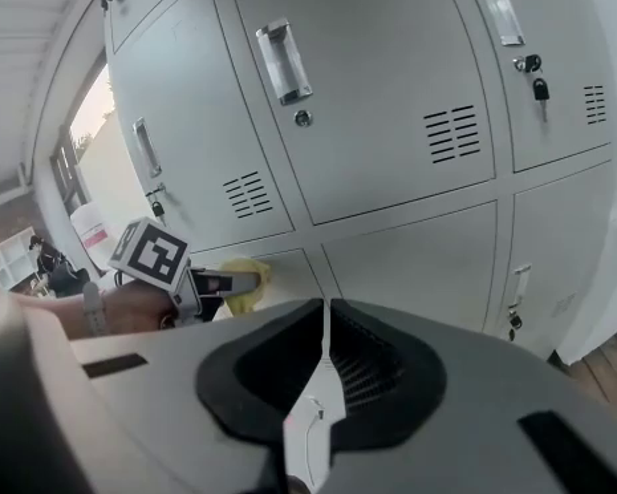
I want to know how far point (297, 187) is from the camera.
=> approx. 264mm
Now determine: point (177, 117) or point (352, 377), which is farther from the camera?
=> point (177, 117)
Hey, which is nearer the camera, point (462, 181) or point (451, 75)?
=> point (451, 75)
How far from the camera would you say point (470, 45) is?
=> approx. 112mm
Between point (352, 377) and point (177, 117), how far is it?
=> approx. 379mm
